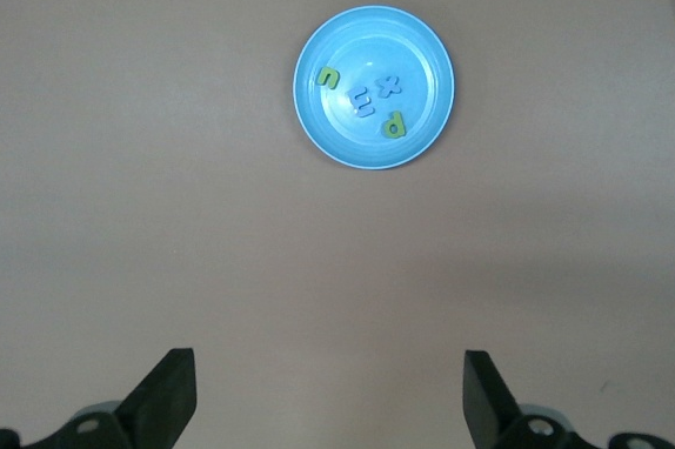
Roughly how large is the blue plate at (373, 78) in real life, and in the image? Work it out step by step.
Actual size ≈ 19.9 cm
Edge pixels: (373, 6), (373, 168)
Size in pixels = 168 - 6 = 162 px
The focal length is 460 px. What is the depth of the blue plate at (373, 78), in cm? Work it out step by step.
Distance from the camera = focal length × actual size / size in pixels = 460 × 19.9 / 162 = 56.5 cm
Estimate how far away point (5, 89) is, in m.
0.614
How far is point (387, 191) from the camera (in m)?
0.604
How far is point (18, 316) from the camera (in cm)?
65.5
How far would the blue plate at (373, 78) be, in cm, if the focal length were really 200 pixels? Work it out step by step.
Distance from the camera = focal length × actual size / size in pixels = 200 × 19.9 / 162 = 24.6 cm
